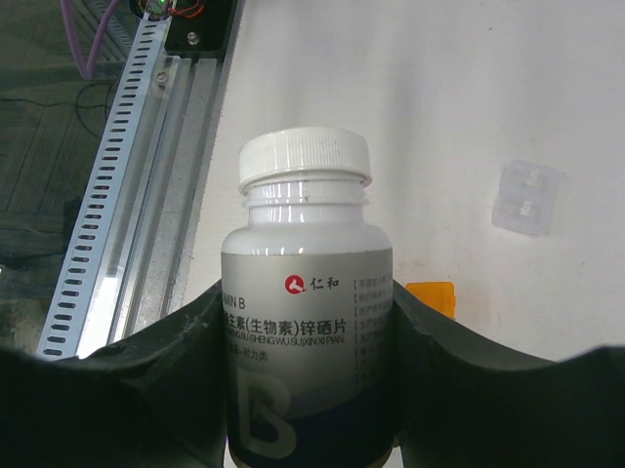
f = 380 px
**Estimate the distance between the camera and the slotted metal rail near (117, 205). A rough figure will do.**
Somewhere near 38 cm.

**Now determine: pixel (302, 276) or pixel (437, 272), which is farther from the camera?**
Pixel (437, 272) is farther.

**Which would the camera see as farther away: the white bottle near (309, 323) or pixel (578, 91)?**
Pixel (578, 91), I'd say.

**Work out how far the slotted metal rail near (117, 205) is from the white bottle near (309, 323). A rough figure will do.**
It comes to 35 cm.

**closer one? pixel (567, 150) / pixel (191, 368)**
It's pixel (191, 368).

